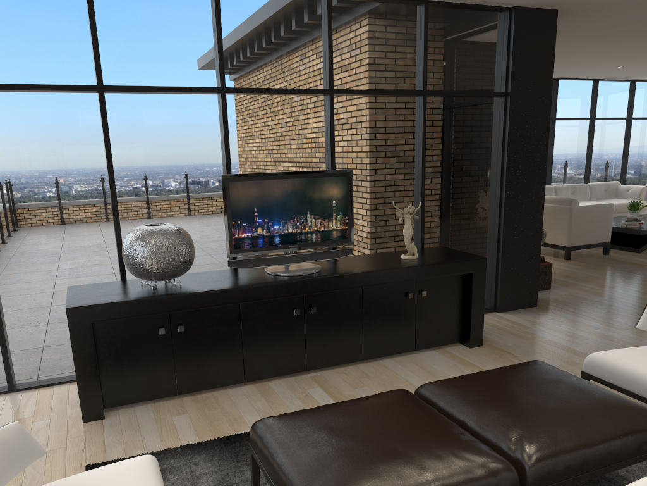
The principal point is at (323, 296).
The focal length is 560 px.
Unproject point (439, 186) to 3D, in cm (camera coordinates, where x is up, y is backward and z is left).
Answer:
(98, -499, -104)

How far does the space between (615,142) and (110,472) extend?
1169 cm

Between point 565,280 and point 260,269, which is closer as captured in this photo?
point 260,269

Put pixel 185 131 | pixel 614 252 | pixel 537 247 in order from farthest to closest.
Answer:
pixel 614 252 > pixel 537 247 > pixel 185 131

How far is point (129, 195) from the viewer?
13.1 feet

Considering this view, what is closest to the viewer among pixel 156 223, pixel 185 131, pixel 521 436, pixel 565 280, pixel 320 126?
pixel 521 436

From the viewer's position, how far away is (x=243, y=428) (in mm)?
3318

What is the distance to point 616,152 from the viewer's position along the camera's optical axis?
1109cm

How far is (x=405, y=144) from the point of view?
4.77 metres

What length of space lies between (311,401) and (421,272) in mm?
1301

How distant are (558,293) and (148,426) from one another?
15.1 feet

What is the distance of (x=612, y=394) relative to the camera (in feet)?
8.36

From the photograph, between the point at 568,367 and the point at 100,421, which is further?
the point at 568,367

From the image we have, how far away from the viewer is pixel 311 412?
2.45 m

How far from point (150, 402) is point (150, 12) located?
2.63 metres

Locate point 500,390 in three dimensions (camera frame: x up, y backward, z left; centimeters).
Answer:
(-44, -261, -83)

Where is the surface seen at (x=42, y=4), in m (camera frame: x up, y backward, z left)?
(1.85, -3.54, 1.78)

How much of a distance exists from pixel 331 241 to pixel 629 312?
3183mm

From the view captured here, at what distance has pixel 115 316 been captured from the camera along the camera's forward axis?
3.38 meters

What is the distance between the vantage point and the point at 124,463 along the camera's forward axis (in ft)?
7.03

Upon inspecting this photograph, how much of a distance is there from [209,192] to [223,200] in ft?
1.60

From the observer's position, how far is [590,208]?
7786 mm

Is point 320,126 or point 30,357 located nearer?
point 30,357
